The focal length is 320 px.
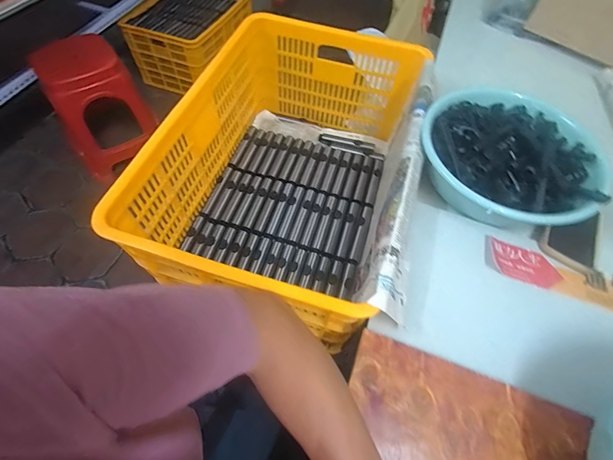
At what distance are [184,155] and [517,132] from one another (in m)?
0.61

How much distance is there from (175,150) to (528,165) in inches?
23.57

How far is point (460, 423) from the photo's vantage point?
1.231ft

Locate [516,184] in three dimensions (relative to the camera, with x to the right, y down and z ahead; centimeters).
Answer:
(34.5, -7.5, 52.2)

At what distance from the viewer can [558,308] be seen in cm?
46.2

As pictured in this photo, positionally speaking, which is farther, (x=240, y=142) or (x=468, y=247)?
(x=240, y=142)

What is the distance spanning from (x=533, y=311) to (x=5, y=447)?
559mm

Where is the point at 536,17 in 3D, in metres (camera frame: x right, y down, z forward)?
(0.610, -0.564, 0.839)

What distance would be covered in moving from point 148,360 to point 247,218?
1.695ft

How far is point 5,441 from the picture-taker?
13.4 cm

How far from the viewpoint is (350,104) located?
0.82m

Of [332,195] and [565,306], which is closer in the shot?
[565,306]

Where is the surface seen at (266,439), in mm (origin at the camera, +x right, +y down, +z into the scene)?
(-65, 334, 506)

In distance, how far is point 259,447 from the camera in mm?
492

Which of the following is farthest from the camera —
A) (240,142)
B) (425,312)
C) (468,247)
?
(240,142)

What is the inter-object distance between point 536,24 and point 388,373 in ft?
3.27

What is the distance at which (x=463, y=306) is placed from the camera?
0.47m

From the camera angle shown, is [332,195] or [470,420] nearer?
[470,420]

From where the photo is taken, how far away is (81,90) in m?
1.07

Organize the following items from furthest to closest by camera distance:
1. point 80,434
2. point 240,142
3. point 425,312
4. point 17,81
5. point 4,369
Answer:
point 17,81
point 240,142
point 425,312
point 80,434
point 4,369

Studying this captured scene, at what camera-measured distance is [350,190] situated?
0.74 m

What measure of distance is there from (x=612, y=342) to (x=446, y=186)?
0.993 ft

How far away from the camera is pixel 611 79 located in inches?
29.97
